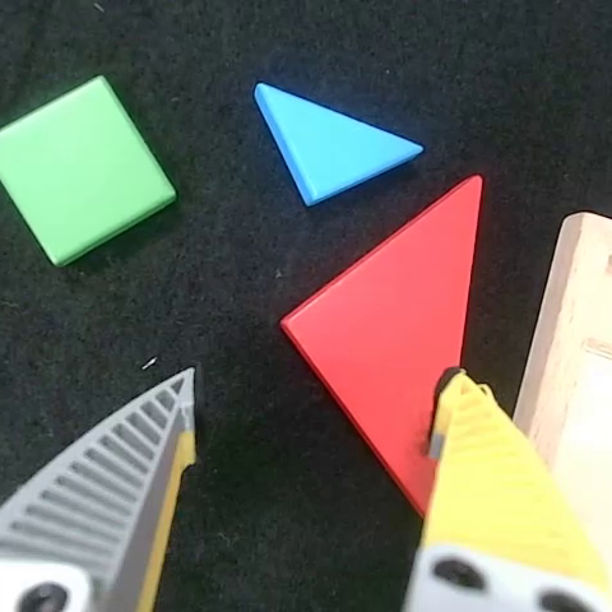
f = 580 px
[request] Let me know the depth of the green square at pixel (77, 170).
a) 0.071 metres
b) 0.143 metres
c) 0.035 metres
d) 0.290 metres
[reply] b
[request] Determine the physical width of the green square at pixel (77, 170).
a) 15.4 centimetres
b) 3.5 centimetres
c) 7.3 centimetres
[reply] b
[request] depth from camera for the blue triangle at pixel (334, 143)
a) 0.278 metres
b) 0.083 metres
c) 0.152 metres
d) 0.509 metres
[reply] c
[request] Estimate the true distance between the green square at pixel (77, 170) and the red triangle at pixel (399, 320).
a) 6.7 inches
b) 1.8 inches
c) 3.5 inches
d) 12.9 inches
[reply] c
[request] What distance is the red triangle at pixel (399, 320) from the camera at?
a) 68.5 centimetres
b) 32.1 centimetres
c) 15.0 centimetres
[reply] c
